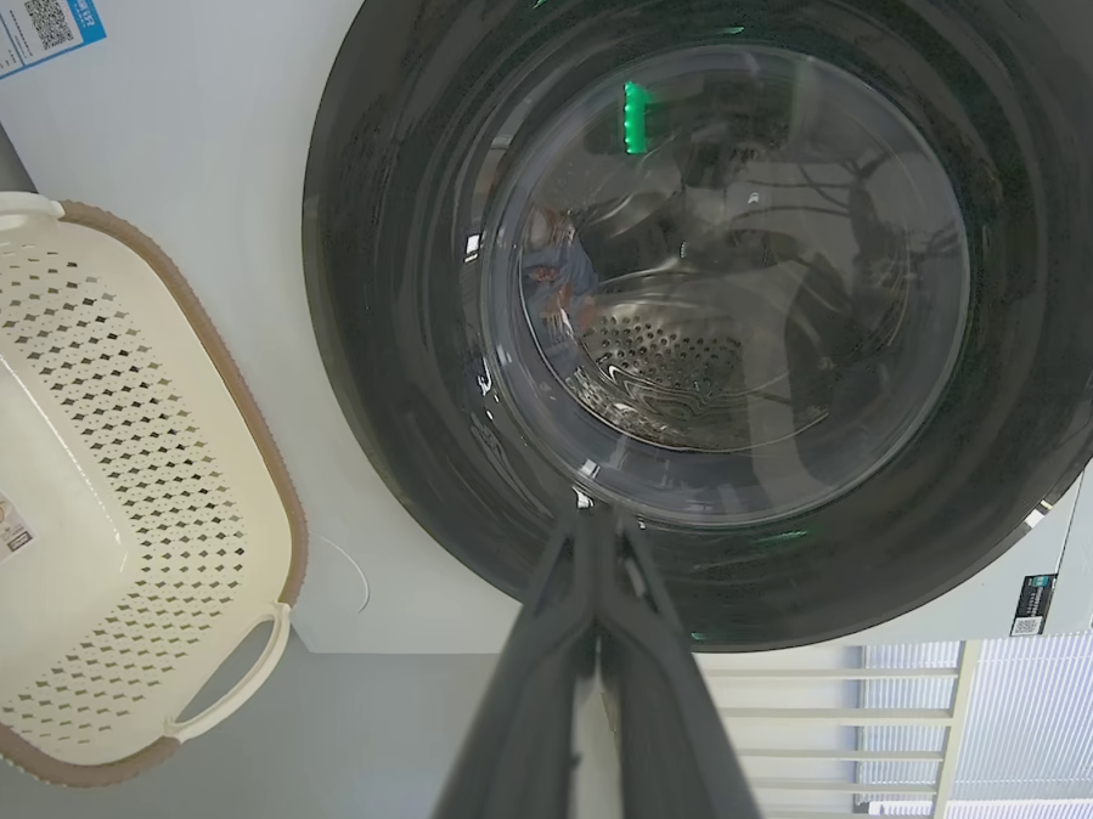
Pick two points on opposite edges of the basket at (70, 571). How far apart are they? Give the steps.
Real span ~ 28.7 cm
Edge pixels: (70, 203), (70, 784)
Span in pixels = 784 - 203 = 581 px
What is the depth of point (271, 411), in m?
0.44
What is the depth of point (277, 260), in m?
0.38
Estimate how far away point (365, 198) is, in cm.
31.9
